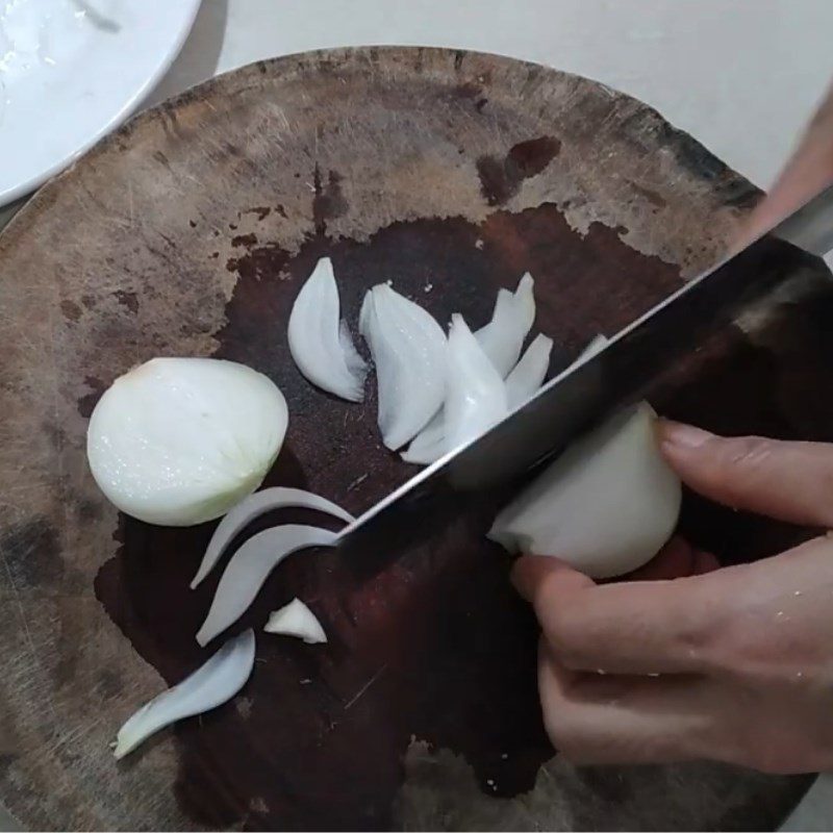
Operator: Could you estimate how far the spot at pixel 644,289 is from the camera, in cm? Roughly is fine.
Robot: 56 cm
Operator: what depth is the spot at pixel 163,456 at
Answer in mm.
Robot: 515 mm
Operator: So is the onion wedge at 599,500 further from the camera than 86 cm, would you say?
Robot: no
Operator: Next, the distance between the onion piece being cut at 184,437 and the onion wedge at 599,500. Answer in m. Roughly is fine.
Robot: 0.15 m
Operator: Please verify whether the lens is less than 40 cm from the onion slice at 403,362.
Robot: no
